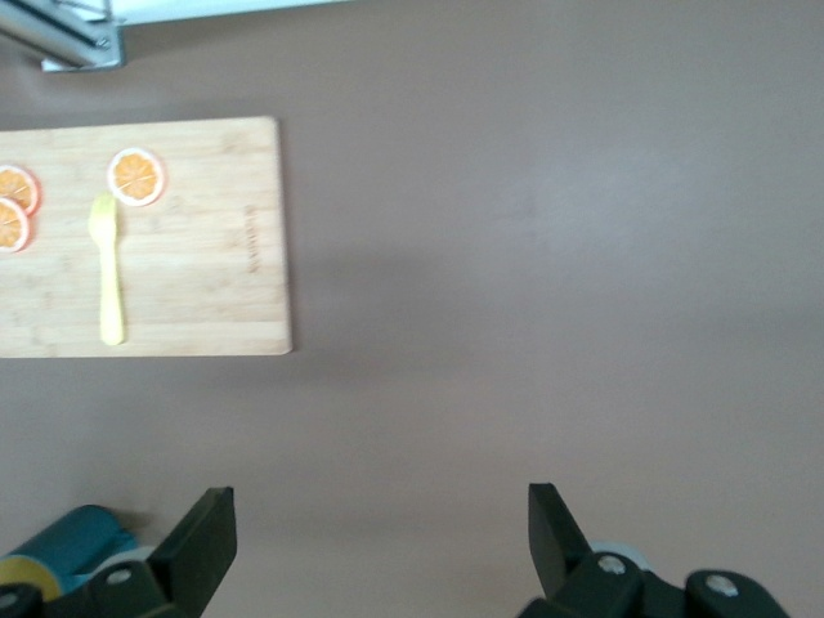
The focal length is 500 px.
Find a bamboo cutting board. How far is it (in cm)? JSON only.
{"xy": [193, 258], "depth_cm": 51.3}
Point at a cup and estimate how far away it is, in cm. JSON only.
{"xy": [58, 551], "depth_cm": 49.9}
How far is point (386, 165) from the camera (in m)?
0.500
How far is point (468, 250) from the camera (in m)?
0.505
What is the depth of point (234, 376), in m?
0.545
